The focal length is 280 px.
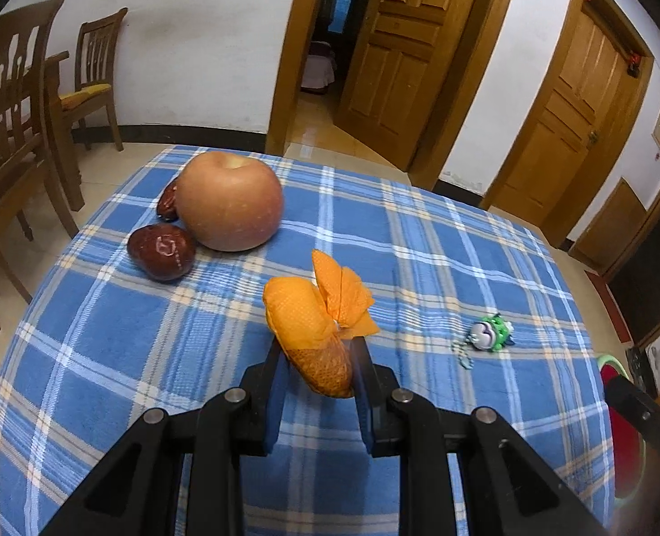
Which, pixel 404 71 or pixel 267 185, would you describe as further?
pixel 404 71

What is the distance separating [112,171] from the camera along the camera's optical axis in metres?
1.10

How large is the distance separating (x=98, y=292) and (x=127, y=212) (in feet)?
0.29

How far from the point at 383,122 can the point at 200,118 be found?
117.3 centimetres

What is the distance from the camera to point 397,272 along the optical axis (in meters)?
0.21

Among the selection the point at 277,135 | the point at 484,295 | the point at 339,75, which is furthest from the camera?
the point at 339,75

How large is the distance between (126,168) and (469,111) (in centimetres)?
185.9

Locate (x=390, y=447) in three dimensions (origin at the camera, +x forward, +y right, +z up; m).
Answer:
(0.065, 0.017, -0.050)

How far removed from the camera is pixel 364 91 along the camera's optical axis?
5.588 feet

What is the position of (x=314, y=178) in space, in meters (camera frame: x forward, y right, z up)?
(0.278, -0.016, 0.093)

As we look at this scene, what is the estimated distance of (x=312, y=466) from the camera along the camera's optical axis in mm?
109

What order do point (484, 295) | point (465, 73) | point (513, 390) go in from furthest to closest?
point (465, 73) → point (484, 295) → point (513, 390)

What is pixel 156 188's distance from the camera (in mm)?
220

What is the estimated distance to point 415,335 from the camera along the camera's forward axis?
0.18 metres

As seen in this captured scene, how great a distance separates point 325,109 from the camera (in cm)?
234.7

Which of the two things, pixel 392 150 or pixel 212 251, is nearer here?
pixel 212 251

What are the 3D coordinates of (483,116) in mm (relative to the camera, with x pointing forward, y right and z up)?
(1147, 824, 810)

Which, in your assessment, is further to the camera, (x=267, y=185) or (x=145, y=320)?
(x=267, y=185)

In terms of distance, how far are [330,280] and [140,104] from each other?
1.77 meters

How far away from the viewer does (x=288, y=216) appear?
0.23 meters

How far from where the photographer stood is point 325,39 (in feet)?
8.91

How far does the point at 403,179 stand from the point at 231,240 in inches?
64.49

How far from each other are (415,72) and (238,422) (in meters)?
1.85
